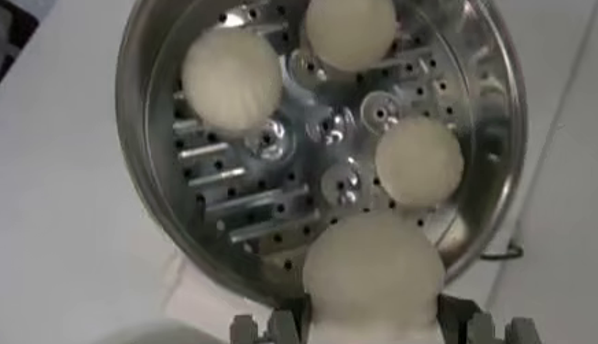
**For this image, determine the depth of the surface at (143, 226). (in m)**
Approx. 0.492 m.

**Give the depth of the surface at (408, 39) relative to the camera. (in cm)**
Approx. 40.8 cm.

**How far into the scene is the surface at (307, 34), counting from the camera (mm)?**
Approx. 384 mm.

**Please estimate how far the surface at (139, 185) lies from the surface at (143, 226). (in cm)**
Approx. 22.0 cm.

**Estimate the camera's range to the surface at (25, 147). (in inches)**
Approx. 19.2 in.

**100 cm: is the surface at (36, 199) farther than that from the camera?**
No.

